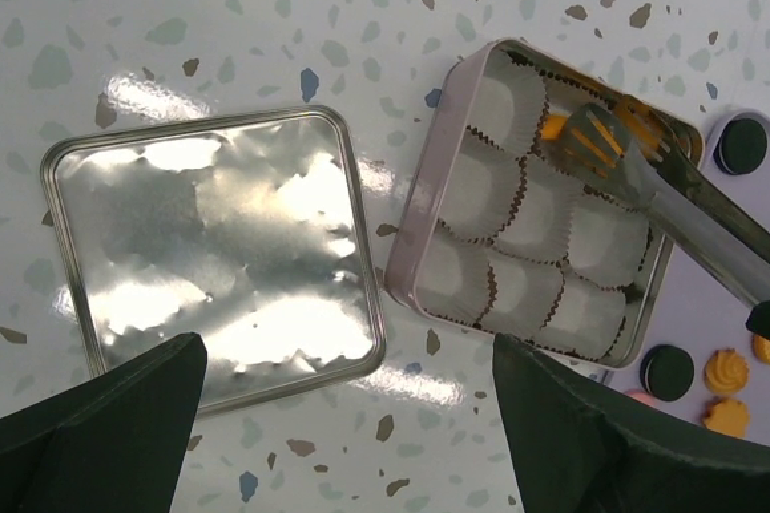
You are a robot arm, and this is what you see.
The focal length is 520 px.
What is the 3D position of the orange swirl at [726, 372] relative to the camera, given as x, y, z in centimeters with axes x forward, y right, z down?

(44.1, 30.2, 9.8)

